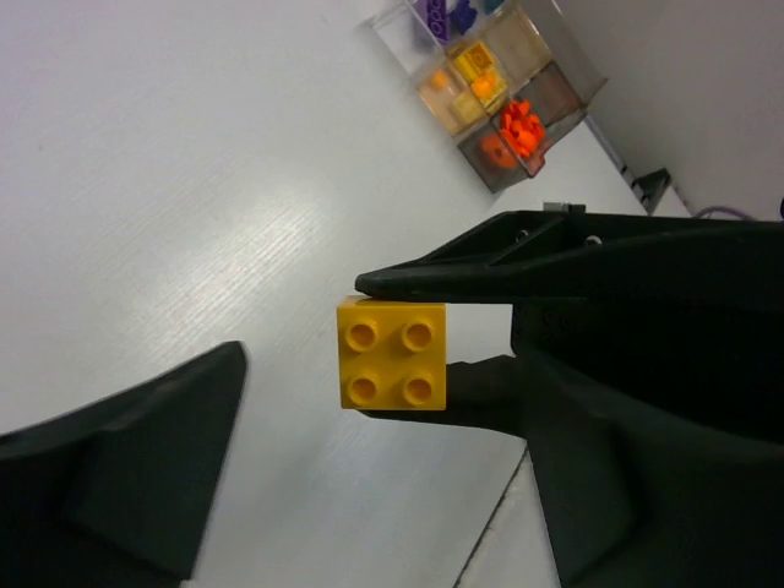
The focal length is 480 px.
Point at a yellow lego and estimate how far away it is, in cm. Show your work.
Pixel: (390, 342)
Edge pixels: (391, 301), (391, 408)
Apparent size = 408 - 301 = 107 px
Real size ≈ 3.3 cm
Distance from the camera = focal length · real size / apparent size = 480 · 3.3 / 107 = 14.8 cm
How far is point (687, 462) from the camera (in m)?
0.06
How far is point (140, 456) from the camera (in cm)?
9.1
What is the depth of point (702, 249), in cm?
12.8
